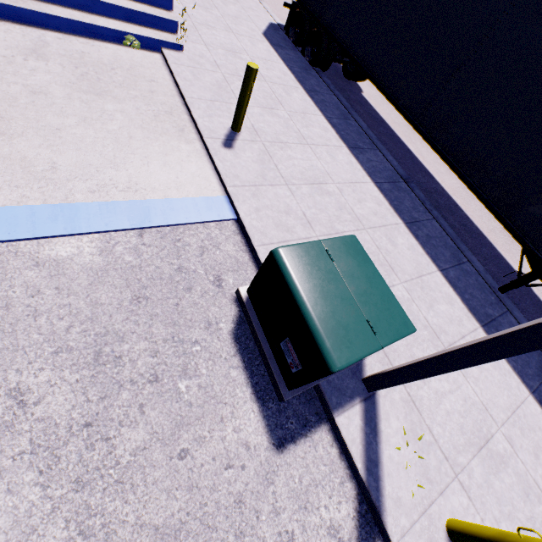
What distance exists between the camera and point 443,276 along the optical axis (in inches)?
216

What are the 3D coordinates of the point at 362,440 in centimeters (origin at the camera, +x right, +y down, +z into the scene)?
(107, 199, 318)

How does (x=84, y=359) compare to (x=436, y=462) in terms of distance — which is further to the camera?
(x=436, y=462)

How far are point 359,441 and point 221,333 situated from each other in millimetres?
2062

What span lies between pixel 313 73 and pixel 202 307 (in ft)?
29.5

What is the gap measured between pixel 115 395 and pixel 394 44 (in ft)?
29.9

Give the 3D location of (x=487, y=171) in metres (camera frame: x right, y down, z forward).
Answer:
(4.45, -2.05, 5.57)

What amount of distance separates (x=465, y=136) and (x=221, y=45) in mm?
6603

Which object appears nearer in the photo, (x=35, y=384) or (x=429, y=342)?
(x=35, y=384)

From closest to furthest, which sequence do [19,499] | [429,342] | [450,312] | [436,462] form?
[19,499] → [436,462] → [429,342] → [450,312]

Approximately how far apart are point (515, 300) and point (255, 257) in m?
6.62

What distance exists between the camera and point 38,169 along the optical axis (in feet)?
11.8

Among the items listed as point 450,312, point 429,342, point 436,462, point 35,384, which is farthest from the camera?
point 450,312

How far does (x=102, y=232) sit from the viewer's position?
350cm

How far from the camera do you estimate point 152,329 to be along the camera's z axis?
3129 millimetres

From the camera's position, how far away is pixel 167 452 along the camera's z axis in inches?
102

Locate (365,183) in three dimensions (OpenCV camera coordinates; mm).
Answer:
(2198, -2040, 6309)

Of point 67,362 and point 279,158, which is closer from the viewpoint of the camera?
point 67,362

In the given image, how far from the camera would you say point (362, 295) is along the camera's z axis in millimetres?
2977

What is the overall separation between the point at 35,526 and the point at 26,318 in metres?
1.76

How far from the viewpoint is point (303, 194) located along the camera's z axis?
5242mm

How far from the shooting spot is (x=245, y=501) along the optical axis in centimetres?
262

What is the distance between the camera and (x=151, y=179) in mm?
4203
